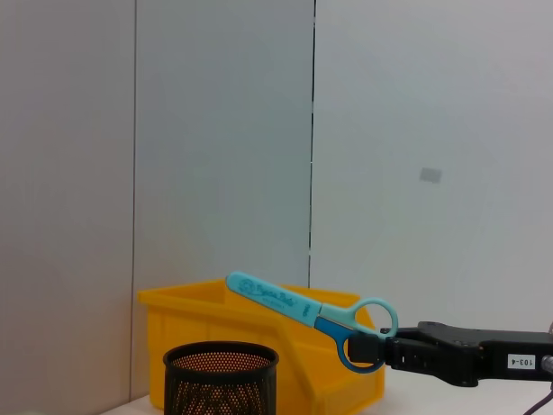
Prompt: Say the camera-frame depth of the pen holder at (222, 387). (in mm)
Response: 353 millimeters

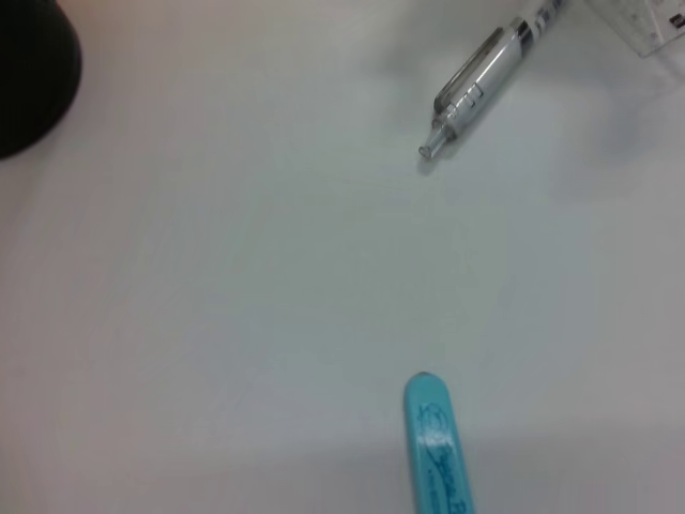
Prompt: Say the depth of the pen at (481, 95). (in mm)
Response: 239 millimeters

